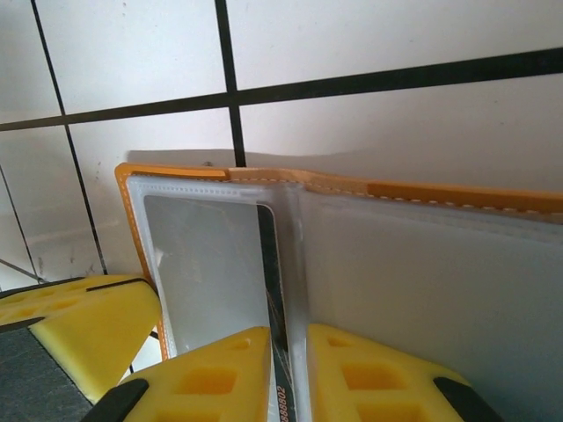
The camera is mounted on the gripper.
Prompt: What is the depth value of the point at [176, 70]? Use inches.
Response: 4.1 in

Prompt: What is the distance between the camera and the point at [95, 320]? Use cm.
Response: 11.6 cm

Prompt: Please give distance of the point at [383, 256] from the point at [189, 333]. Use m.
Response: 0.081 m

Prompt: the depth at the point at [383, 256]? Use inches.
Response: 3.0 in

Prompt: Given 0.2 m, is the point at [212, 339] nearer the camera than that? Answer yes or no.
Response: yes

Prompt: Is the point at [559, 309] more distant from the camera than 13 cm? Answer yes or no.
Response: no

